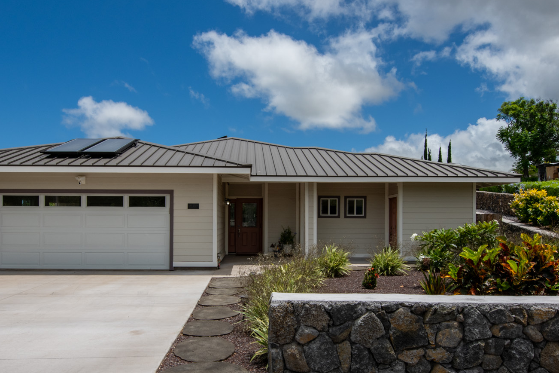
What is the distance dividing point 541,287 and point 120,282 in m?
7.42

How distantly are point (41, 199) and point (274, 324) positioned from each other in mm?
9915

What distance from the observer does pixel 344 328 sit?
11.4 feet

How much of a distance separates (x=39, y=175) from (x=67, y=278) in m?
3.10

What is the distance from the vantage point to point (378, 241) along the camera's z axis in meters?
14.3

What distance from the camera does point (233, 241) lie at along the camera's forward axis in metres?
15.0

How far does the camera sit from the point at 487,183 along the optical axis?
12.8 meters

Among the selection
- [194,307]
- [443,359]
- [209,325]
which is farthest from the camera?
[194,307]

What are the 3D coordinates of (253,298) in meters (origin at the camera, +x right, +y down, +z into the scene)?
(-0.35, 1.44, 5.72)

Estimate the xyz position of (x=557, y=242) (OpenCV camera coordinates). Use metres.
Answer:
(5.23, 1.10, 8.98)

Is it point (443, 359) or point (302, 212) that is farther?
point (302, 212)

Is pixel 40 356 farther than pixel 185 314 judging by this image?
No

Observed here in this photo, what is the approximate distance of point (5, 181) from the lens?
36.9 ft

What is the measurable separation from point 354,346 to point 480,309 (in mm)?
1001

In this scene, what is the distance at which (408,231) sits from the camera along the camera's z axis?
43.4 feet

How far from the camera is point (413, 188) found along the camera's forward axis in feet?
44.0

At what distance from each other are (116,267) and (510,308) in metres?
9.75

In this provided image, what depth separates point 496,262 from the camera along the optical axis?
5.15m

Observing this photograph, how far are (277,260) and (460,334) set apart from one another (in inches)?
224

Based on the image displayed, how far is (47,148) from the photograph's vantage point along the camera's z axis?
12431 millimetres

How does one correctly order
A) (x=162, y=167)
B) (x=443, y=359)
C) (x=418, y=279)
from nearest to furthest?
(x=443, y=359), (x=418, y=279), (x=162, y=167)

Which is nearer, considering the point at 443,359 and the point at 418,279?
the point at 443,359

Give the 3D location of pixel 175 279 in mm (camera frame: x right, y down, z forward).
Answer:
(-2268, 2044, 9709)
